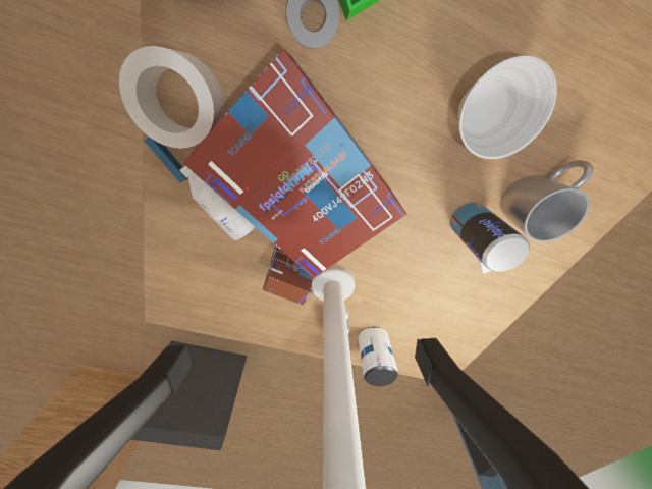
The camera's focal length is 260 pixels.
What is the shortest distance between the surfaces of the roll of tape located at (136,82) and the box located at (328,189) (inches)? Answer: 0.3 inches
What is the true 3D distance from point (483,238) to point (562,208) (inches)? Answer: 6.7 inches
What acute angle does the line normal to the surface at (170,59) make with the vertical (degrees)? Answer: 0°
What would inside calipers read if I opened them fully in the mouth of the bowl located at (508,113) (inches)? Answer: 4.4 inches
